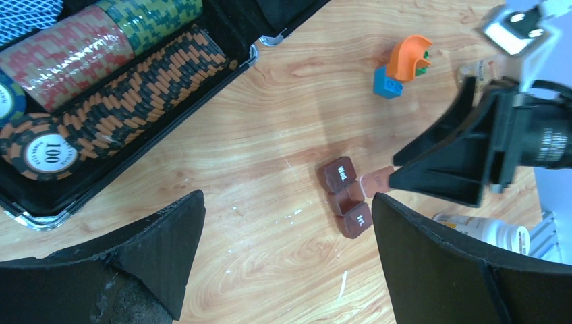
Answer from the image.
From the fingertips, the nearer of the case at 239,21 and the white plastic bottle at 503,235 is the case.
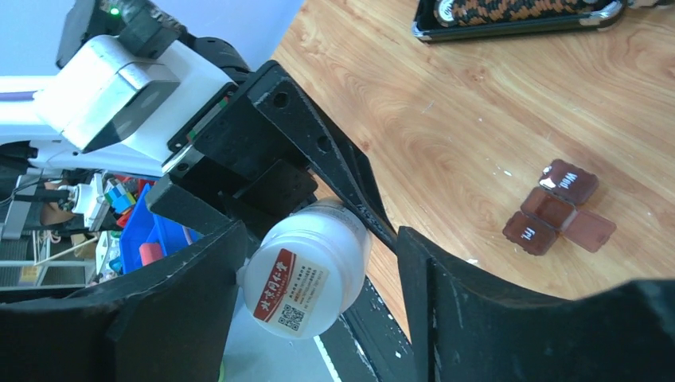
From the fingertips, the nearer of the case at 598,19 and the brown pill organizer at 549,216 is the brown pill organizer.
